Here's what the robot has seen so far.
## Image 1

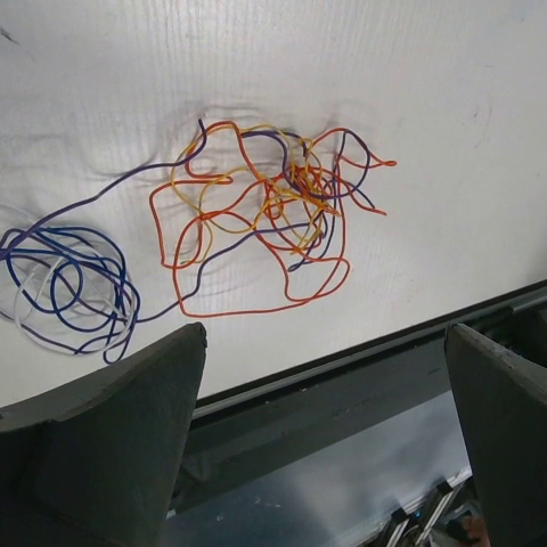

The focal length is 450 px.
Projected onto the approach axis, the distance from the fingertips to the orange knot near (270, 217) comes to 142 millimeters.
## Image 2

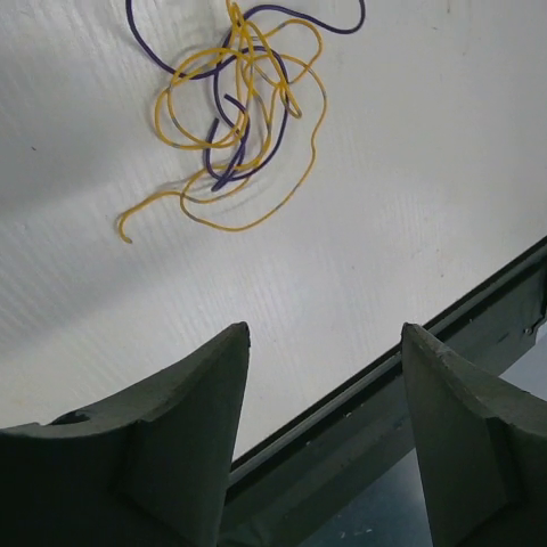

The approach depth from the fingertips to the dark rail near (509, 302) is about 187 millimeters.
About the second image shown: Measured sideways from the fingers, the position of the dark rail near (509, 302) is 183 millimeters to the right.
